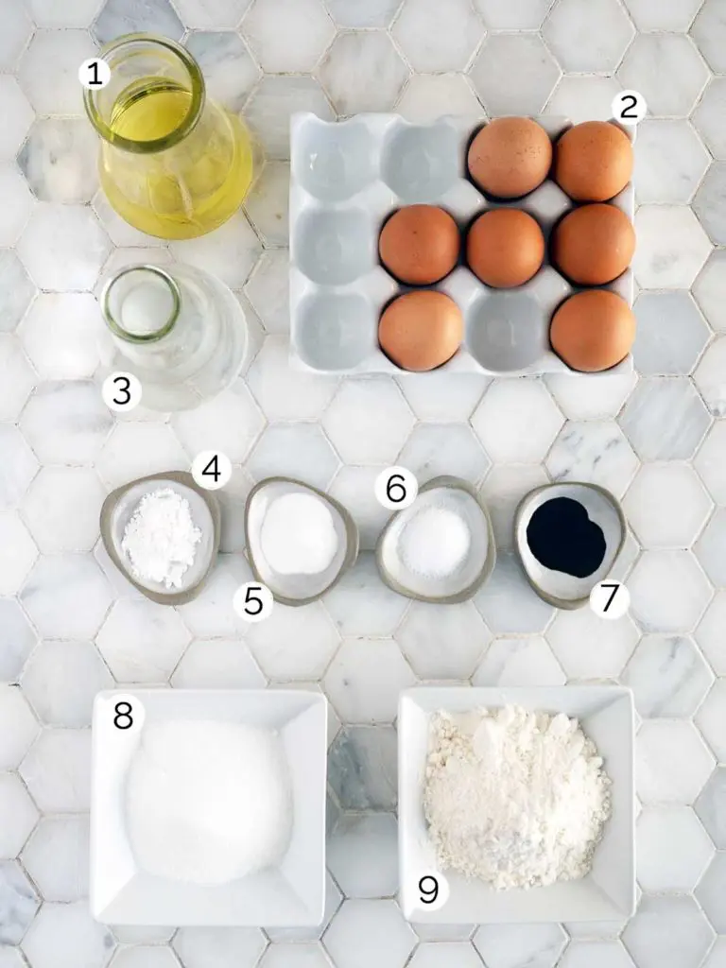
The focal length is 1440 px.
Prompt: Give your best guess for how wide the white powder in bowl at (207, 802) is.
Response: 0.092 m.

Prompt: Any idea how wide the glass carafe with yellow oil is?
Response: 0.077 m.

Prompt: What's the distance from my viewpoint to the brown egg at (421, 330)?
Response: 0.775 m.

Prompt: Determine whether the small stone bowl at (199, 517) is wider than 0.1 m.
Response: No.

